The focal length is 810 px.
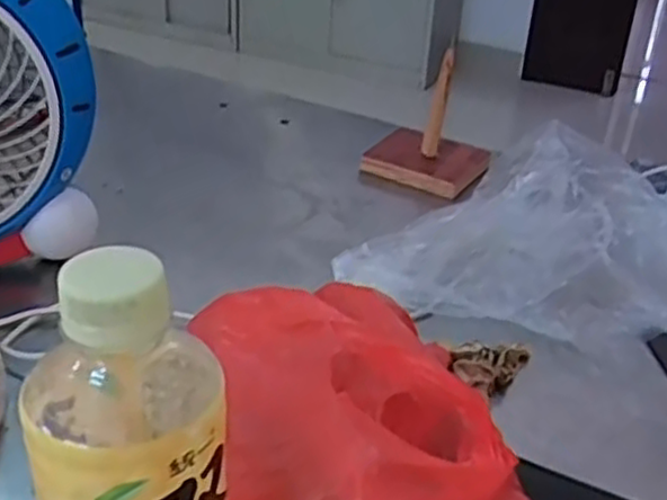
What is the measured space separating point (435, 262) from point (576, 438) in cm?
17.2

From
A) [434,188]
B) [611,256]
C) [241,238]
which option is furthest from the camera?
[434,188]

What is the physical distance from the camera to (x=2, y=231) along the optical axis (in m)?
0.61

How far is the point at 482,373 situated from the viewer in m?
0.51

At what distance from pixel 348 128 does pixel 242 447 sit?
0.61 metres

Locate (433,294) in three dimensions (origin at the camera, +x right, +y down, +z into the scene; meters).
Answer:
(0.073, 0.032, 0.589)

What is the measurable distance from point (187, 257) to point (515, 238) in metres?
0.27

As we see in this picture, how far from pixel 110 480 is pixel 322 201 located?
0.53 metres

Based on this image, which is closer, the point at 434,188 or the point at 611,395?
the point at 611,395

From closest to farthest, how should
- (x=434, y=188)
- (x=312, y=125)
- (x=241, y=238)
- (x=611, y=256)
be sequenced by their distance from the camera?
(x=611, y=256) → (x=241, y=238) → (x=434, y=188) → (x=312, y=125)

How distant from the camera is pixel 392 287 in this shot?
0.59 m

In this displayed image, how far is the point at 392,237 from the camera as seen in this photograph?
63.0cm

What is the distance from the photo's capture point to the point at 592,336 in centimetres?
56.9

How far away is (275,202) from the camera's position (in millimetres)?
756

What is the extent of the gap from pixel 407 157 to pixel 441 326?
10.78 inches

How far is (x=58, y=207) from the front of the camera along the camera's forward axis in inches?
24.51

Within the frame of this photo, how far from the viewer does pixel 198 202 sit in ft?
2.49

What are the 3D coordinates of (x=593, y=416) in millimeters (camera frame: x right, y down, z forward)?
(169, 108, 522)

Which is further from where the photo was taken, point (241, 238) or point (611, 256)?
point (241, 238)

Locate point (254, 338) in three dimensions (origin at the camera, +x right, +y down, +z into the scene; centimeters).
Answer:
(-3.8, 4.3, 39.7)

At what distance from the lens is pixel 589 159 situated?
0.63m

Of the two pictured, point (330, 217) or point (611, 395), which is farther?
point (330, 217)

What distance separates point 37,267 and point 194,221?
0.453 feet
